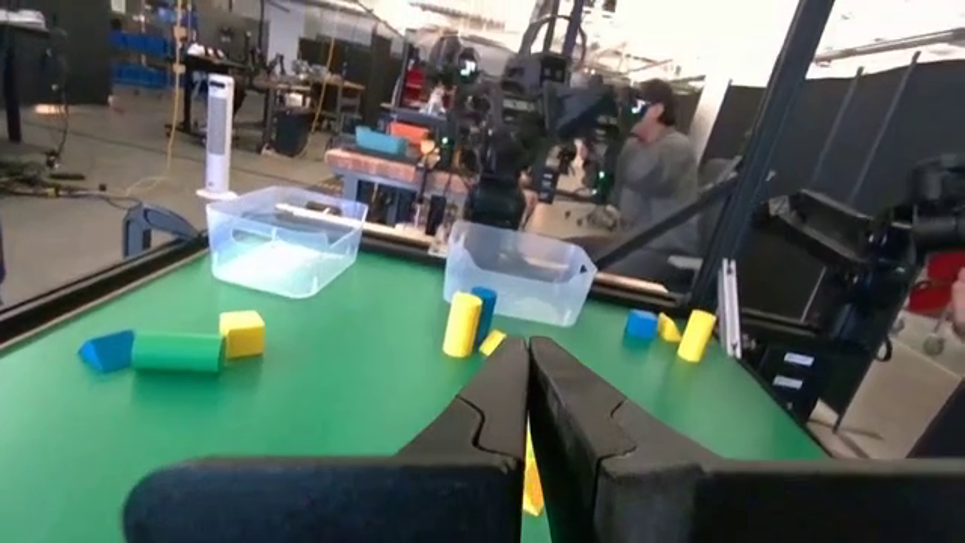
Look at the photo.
(1) right or left: to end up in the horizontal centre of the frame, which way does the green cylinder move?
Solution: right
(2) From the camera's view, is the yellow cube seen at (238, 323) to the left of my hand? (Y/N)
Solution: Y
